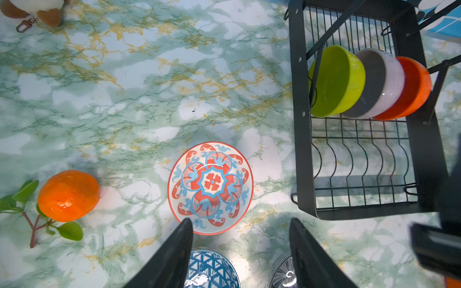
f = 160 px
**Question:** from the fingertips, is the plain orange round plastic bowl at pixel (418,84) under 600mm away
**Answer:** Yes

**Question:** is the dish rack at pixel (372,166) on the gripper's right side
**Answer:** Yes

**Question:** Is the red-and-blue floral ceramic bowl at pixel (210,181) leftwards compared to the claw?
**Answer:** Yes

**Question:** how far ahead along the gripper direction is the dish rack at pixel (372,166)
**Answer:** ~226mm

**Question:** From this vantage point, how far off is the red-and-blue floral ceramic bowl at pixel (210,181)?
**Answer:** ~280mm

